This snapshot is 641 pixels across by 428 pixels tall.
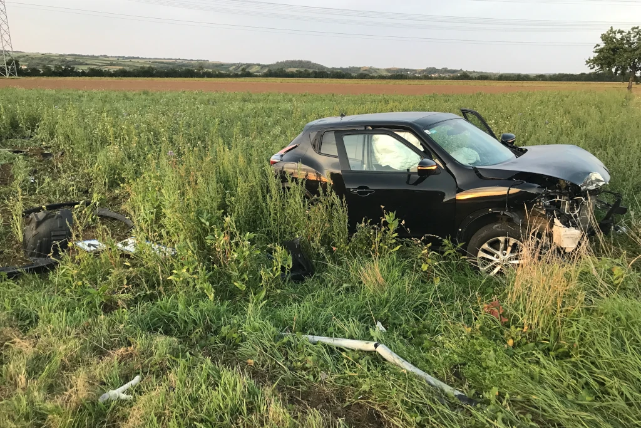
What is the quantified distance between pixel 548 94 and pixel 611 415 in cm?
2784

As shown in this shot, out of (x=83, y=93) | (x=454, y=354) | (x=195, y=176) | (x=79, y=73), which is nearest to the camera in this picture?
(x=454, y=354)

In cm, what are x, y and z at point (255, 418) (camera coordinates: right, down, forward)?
(-41, 128, 245)

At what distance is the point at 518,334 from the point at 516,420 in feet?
2.55

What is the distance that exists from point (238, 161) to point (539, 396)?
547 cm

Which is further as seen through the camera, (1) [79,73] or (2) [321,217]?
(1) [79,73]

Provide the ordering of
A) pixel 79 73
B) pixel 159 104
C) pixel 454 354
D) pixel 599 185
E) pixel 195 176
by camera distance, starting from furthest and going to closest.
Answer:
pixel 79 73
pixel 159 104
pixel 195 176
pixel 599 185
pixel 454 354

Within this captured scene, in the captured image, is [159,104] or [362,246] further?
[159,104]

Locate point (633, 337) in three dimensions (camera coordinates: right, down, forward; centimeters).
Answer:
(208, 82, 258)

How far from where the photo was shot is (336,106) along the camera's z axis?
1766 cm

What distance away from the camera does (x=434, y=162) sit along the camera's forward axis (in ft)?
14.4

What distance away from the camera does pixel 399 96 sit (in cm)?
2841

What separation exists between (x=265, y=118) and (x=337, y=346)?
1406 centimetres

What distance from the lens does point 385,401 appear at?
2535 mm

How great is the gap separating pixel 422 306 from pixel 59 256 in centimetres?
473

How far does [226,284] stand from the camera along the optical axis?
14.3ft

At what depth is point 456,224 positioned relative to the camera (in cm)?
441

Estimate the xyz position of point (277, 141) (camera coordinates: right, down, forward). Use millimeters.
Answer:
(-1104, -1869, 10000)

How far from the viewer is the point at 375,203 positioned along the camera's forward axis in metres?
4.83

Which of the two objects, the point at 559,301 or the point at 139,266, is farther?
the point at 139,266

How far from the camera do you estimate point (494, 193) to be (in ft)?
13.6

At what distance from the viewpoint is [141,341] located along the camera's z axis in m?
3.21

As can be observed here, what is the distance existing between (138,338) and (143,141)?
7.32 meters
